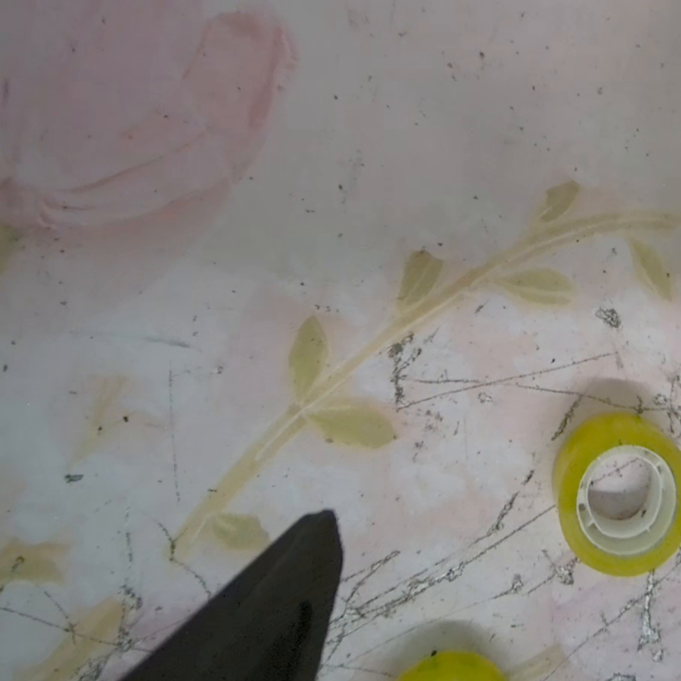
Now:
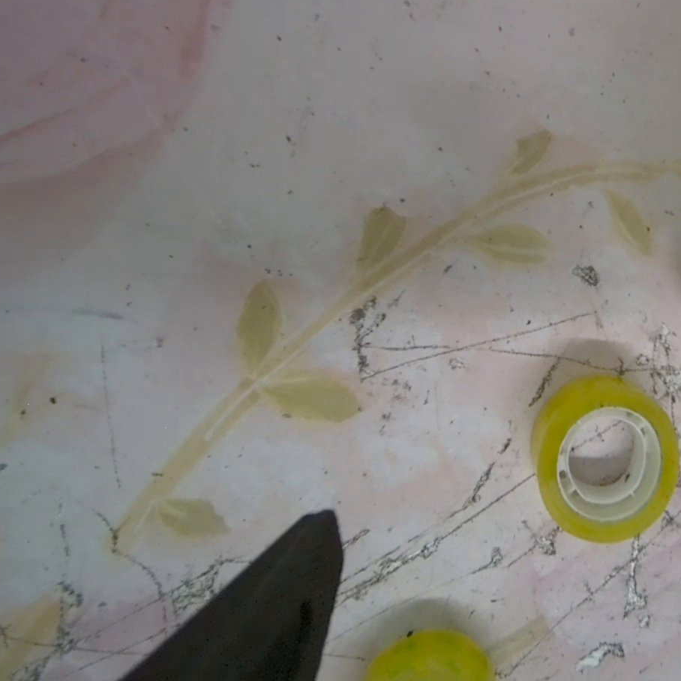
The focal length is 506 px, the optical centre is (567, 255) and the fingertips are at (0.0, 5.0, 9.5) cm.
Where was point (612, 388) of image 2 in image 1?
[630, 426]
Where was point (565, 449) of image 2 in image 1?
[585, 483]
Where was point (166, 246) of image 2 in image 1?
[229, 282]
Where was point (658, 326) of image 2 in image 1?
[675, 368]
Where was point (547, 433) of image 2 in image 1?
[568, 467]
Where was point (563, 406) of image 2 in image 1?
[584, 441]
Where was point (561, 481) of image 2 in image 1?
[580, 513]
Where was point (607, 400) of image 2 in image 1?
[626, 437]
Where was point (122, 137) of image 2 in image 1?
[196, 184]
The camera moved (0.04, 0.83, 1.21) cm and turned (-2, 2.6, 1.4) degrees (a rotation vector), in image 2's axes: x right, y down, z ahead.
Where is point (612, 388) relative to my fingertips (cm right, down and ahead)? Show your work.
Match in image 1: (630, 426)
Lens distortion: small, but non-square pixels can throw off triangulation
Estimated depth ≈ 16.9 cm
Right of the camera ≈ 1.5 cm
Down from the camera ≈ 4.1 cm
From the fingertips = (right, down, depth) − fingertips = (1.5, 4.1, 16.9) − (0.0, 5.0, 9.5) = (1.5, -0.9, 7.4) cm
Between the fingers? no
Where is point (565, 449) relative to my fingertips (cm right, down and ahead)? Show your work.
Match in image 1: (585, 483)
Lens distortion: small, but non-square pixels can throw off triangulation
Estimated depth ≈ 16.4 cm
Right of the camera ≈ -0.1 cm
Down from the camera ≈ 5.9 cm
From the fingertips = (right, down, depth) − fingertips = (-0.1, 5.9, 16.4) − (0.0, 5.0, 9.5) = (-0.1, 0.9, 6.9) cm
Between the fingers? no
